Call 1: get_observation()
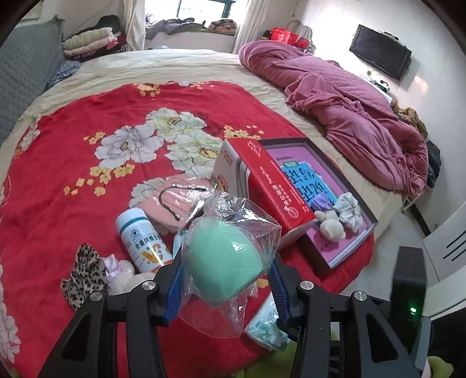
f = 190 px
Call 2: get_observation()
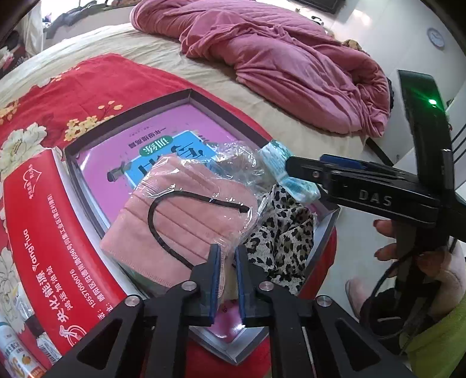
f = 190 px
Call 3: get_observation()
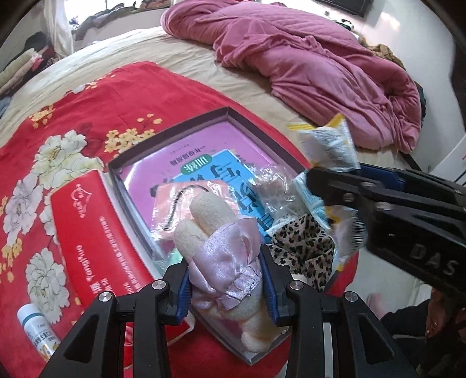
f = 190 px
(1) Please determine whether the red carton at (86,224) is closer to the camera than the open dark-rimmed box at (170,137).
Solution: Yep
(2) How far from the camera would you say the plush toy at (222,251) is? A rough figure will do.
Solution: Around 9 cm
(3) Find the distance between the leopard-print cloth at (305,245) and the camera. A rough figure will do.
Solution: Around 16 cm
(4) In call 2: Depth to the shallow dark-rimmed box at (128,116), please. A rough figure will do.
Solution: Around 22 cm
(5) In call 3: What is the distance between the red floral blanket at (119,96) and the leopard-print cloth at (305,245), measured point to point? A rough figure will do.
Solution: Around 49 cm
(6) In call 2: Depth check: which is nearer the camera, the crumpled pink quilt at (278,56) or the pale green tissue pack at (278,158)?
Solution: The pale green tissue pack
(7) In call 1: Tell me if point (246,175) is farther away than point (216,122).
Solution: Nope
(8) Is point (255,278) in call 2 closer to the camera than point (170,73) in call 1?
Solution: Yep
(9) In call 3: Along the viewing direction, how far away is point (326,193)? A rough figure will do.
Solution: Around 11 cm
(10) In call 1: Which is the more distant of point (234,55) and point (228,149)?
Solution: Point (234,55)
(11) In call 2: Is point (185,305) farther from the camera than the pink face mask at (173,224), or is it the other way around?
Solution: The pink face mask at (173,224)
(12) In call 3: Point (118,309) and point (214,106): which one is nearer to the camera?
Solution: Point (118,309)
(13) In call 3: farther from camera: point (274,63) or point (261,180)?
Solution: Point (274,63)
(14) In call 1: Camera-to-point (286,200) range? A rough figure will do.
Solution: Around 24 cm
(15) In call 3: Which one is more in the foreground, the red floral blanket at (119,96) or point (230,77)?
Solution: The red floral blanket at (119,96)
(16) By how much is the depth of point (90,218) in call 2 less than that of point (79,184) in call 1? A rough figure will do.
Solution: 13 cm
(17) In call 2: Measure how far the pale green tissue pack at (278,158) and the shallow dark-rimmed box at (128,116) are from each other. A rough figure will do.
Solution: Around 21 cm
